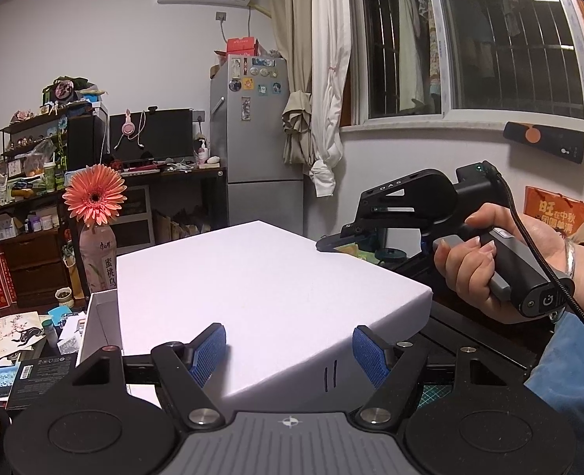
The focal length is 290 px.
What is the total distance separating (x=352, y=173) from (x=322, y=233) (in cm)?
48.2

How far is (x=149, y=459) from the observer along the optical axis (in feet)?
0.13

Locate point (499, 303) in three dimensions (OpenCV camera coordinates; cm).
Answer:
(14.6, 4.3, 16.2)

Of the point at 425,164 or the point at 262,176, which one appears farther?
the point at 262,176

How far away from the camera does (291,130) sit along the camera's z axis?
155.6cm

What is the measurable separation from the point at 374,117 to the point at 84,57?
2.09 meters

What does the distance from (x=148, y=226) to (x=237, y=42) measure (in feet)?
4.40

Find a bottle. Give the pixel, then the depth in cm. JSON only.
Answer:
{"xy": [98, 263], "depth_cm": 36.8}

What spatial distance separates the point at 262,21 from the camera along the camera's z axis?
1983 millimetres

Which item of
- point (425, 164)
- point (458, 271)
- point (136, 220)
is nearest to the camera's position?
point (458, 271)

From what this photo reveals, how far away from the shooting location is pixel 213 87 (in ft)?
5.95

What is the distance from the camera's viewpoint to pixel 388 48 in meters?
1.42

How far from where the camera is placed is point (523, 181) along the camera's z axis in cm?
72.5

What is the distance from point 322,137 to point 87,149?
134.4 cm

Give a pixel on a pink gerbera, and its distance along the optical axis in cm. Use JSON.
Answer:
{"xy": [95, 195], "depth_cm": 35.0}

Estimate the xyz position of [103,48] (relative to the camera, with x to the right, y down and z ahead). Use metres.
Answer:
(-1.366, -1.436, 1.462)

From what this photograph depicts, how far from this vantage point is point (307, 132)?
154.2 centimetres

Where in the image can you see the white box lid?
[253,287]

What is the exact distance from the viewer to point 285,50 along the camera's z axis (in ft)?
5.21

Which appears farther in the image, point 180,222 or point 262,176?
point 180,222
